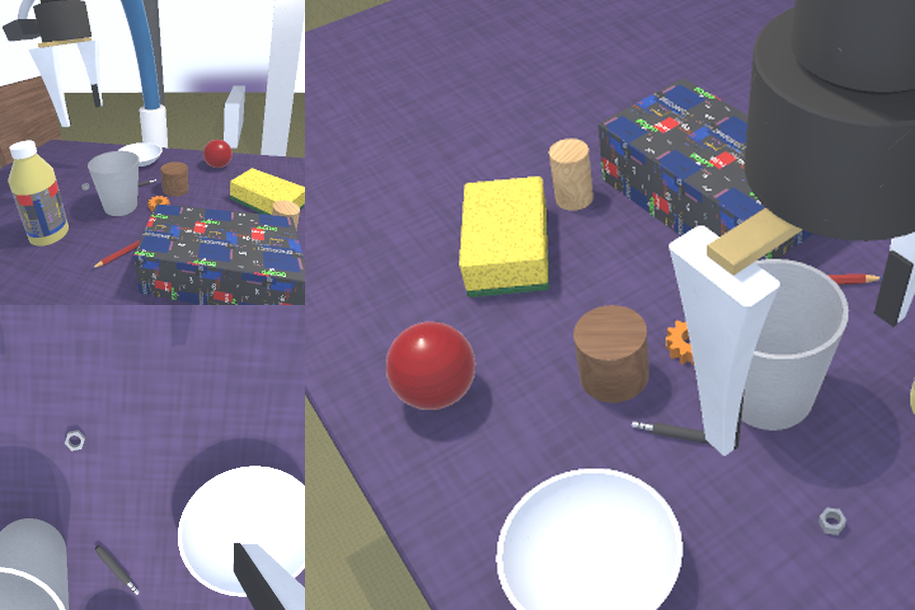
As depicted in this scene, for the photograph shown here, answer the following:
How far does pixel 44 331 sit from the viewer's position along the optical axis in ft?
0.806

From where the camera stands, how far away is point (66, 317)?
9.63 inches

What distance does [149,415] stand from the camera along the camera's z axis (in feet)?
0.888

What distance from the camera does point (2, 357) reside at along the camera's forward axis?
248mm

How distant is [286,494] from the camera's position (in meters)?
0.288

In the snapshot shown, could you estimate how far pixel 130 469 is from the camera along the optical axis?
281 mm

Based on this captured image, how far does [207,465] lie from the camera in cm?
28.7

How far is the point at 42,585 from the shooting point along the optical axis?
208 mm

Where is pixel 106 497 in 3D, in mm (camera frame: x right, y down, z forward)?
(-36, 30, 286)

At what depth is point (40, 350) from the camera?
249mm
